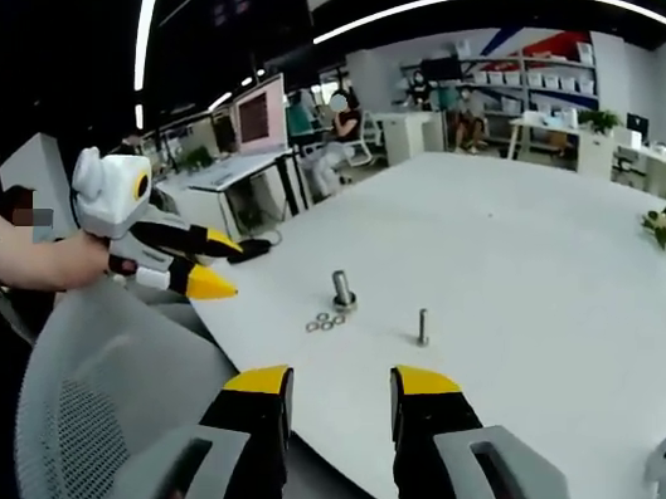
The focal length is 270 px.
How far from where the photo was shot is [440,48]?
3941 mm

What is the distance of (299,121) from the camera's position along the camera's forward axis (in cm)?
193.0

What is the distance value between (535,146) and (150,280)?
206.03 inches

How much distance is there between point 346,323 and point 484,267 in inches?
10.09

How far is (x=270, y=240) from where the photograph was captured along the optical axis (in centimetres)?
67.2

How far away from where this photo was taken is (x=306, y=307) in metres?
0.424

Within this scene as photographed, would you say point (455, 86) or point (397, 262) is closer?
point (397, 262)

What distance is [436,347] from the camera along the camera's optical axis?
11.90 inches

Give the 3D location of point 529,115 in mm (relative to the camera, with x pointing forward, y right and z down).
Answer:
(2125, 2233, -1539)

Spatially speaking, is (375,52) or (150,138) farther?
(375,52)

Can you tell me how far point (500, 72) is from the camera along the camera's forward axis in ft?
11.103

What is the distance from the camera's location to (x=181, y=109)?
4.192 metres

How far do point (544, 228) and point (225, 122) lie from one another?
5.293m

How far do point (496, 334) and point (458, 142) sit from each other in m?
4.368

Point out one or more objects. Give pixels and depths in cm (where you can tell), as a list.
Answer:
- washers (321, 322): 38.8 cm
- mesh chair (87, 391)

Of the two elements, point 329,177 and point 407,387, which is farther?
point 329,177

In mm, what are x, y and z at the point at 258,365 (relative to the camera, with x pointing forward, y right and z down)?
(336, -103, 161)

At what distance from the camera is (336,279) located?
370 mm
